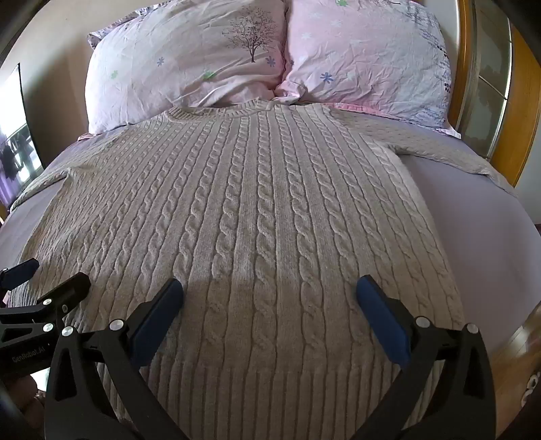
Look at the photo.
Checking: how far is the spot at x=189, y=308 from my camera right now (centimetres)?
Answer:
around 10.7 centimetres
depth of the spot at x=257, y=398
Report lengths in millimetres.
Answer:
around 73 millimetres
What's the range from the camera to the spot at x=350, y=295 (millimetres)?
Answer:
around 112 millimetres
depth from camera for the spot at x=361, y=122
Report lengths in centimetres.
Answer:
around 32.3 centimetres
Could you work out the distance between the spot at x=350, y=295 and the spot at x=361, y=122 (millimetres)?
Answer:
around 330 millimetres
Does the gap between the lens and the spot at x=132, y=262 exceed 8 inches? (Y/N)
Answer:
N
